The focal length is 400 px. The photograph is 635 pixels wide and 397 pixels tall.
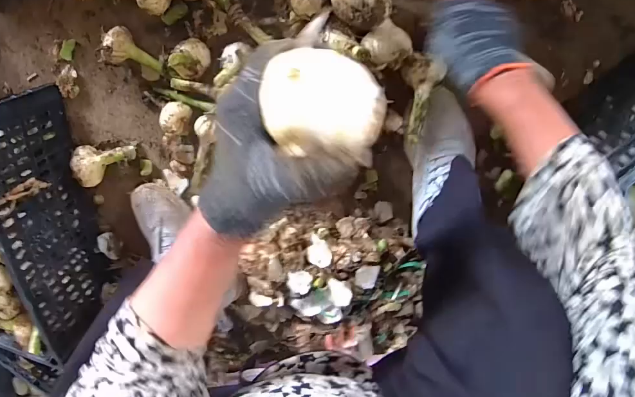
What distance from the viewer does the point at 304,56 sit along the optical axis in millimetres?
204

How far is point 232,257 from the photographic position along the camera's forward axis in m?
0.26

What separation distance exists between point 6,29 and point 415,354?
81.2cm

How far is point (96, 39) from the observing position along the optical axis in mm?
511

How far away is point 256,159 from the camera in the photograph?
20.1 centimetres

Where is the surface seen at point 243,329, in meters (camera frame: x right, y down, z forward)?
(-0.139, 0.260, 0.740)

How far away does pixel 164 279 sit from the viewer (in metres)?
0.26

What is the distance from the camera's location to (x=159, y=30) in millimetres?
507

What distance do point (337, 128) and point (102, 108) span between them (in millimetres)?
524

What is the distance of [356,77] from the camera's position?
0.20 meters

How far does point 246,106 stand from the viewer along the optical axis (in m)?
0.21

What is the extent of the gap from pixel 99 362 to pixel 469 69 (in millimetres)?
397

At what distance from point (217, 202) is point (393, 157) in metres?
0.36

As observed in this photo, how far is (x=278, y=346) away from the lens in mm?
718

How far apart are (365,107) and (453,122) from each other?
13.12 inches

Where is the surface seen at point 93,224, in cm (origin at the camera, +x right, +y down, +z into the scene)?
(-40.7, 5.5, 64.3)

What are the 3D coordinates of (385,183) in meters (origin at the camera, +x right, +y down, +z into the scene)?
(0.099, -0.020, 0.572)

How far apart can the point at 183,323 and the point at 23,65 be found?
2.010 feet
